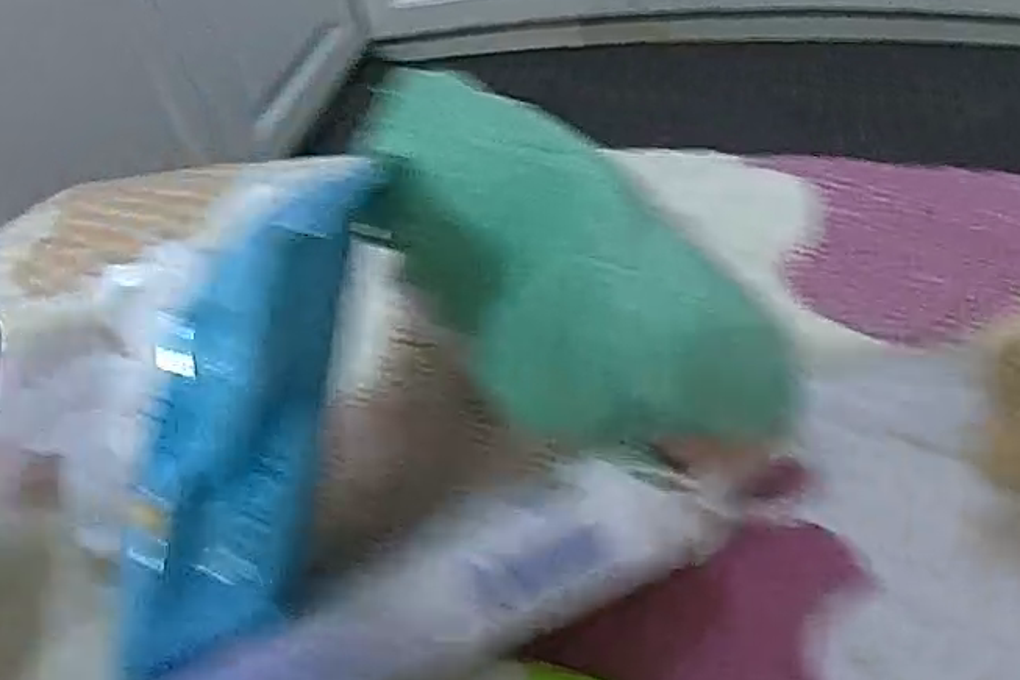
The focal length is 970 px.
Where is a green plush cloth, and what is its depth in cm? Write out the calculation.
Position in the image: (605, 327)
Edge pixels: (473, 370), (643, 197)
Size in pixels = √((643 - 473)² + (370 - 197)²) = 243 px
True size ≈ 5.5 cm
Distance from the camera = focal length × true size / size in pixels = 970 × 5.5 / 243 = 22.0 cm
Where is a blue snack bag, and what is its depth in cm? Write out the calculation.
Position in the image: (224, 496)
Edge pixels: (154, 409), (319, 441)
Size in pixels = √((319 - 154)² + (441 - 409)²) = 168 px
True size ≈ 3.3 cm
Distance from the camera = focal length × true size / size in pixels = 970 × 3.3 / 168 = 19.1 cm
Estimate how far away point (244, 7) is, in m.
1.19
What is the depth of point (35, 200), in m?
0.89
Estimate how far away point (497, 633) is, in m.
0.19
